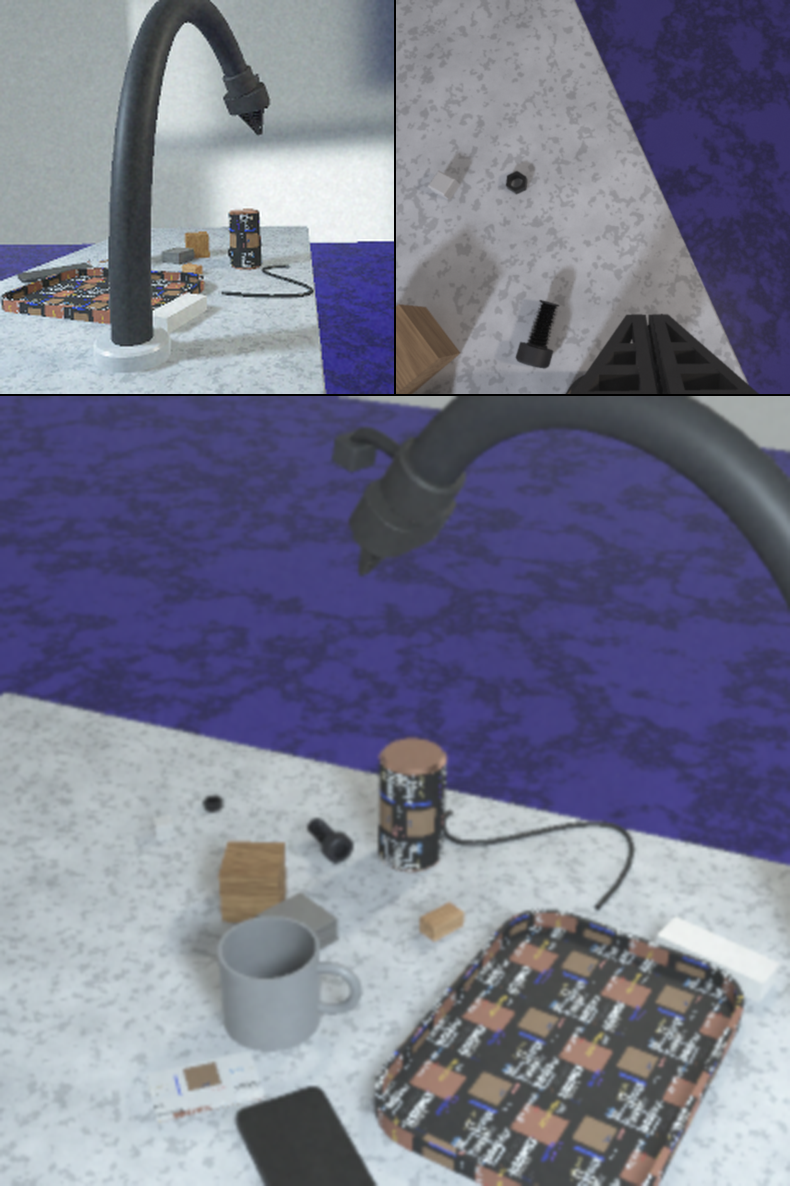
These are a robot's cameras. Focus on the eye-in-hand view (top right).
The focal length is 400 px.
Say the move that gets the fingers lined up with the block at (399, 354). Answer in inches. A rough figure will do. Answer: left: 7 and down: 6
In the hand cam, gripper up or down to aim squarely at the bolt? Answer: down
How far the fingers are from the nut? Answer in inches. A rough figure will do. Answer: 13
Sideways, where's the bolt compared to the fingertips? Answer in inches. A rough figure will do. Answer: left: 3
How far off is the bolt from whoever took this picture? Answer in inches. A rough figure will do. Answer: 14
